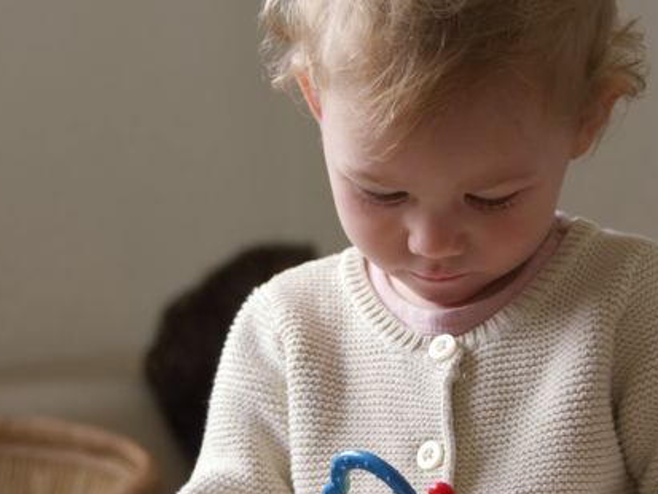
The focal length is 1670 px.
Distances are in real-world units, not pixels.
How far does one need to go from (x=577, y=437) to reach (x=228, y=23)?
71.9 inches

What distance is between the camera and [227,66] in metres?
2.65

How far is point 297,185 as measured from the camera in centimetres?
279

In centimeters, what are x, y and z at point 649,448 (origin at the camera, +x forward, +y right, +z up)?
(93, 18, -11)

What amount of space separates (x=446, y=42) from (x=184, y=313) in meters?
1.24

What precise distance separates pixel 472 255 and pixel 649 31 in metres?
1.69

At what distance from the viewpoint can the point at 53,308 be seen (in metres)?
2.41

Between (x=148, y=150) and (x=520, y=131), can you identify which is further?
(x=148, y=150)

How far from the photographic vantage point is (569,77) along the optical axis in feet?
2.85

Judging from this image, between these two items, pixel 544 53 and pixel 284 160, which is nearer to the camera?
pixel 544 53

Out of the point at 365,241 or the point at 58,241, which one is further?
the point at 58,241

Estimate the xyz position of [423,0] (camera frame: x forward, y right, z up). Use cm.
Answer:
(83, 5, 12)

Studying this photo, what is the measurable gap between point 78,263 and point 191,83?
1.15ft

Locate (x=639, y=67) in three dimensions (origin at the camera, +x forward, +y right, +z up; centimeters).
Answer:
(94, 18, 10)

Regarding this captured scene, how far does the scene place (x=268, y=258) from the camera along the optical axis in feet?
6.67

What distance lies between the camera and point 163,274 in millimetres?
2574

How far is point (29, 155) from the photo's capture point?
2359 millimetres

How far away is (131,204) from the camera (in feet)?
8.23

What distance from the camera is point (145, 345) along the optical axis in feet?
8.27

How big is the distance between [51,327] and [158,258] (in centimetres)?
22

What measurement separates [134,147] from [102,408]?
0.58 m
